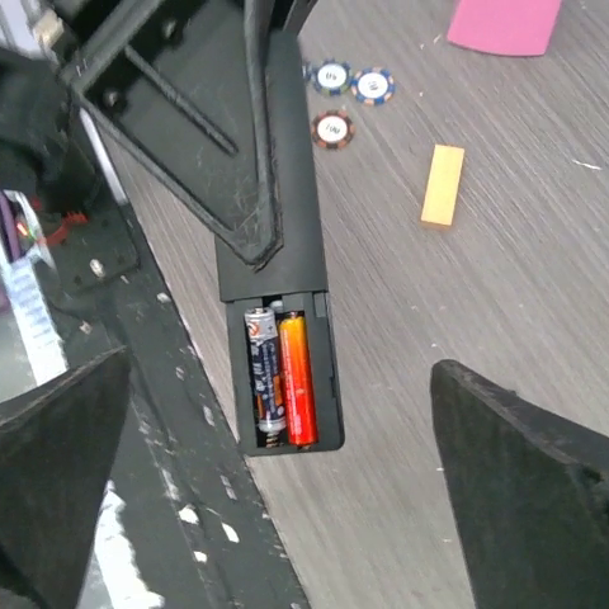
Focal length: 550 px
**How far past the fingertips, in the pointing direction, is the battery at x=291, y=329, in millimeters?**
32 millimeters

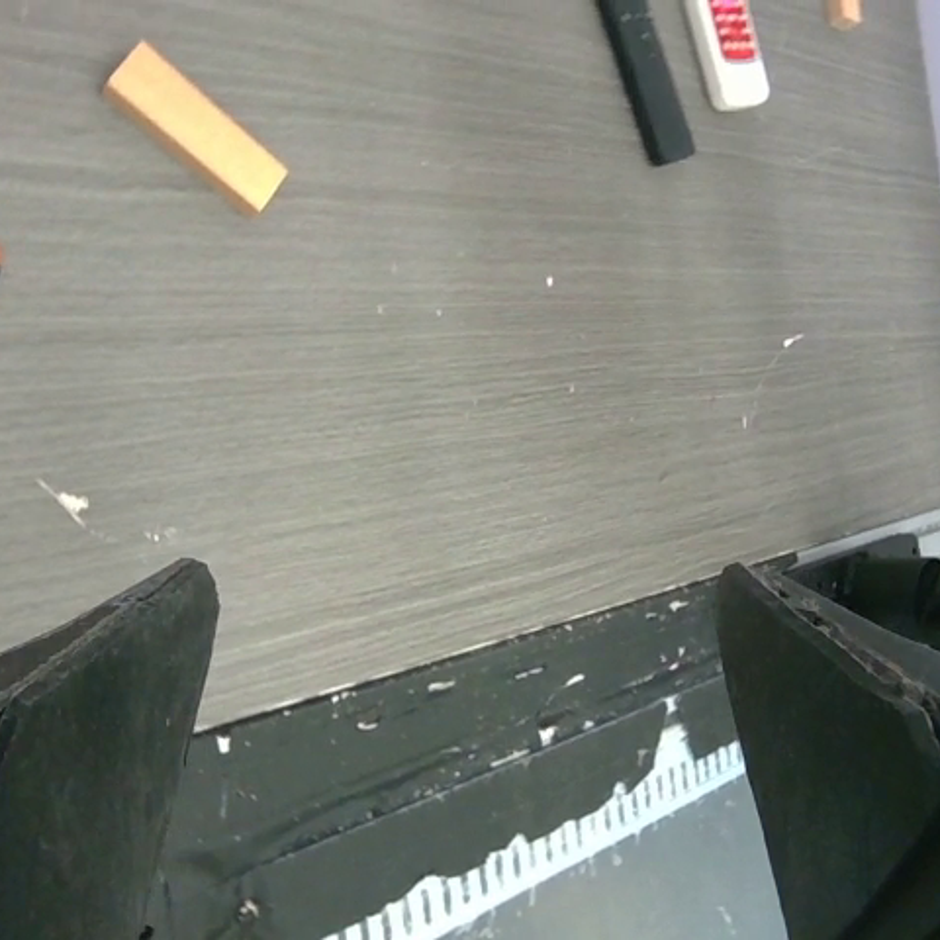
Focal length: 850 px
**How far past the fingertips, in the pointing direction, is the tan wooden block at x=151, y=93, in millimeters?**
257 millimeters

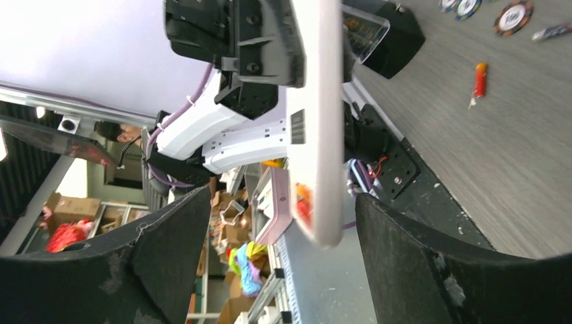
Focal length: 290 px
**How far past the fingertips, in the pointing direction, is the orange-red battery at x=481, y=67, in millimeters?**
237 millimeters

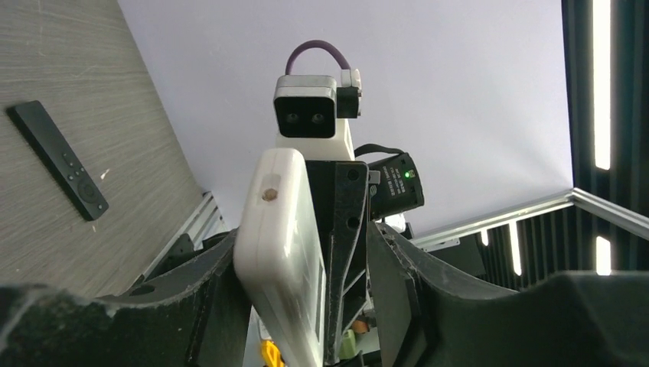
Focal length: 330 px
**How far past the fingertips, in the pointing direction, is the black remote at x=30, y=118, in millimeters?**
209 millimeters

